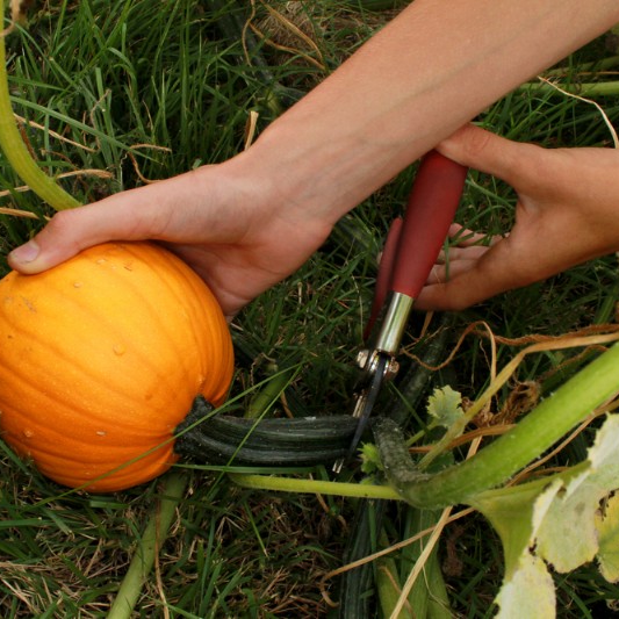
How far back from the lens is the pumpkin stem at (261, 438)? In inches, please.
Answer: 32.7 in
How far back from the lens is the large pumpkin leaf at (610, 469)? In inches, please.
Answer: 24.7 in
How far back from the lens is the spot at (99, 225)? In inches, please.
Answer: 30.9 in
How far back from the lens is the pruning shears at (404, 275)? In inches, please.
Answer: 33.4 in
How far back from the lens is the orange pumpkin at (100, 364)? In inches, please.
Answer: 30.0 in
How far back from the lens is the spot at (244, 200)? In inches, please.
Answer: 32.7 in
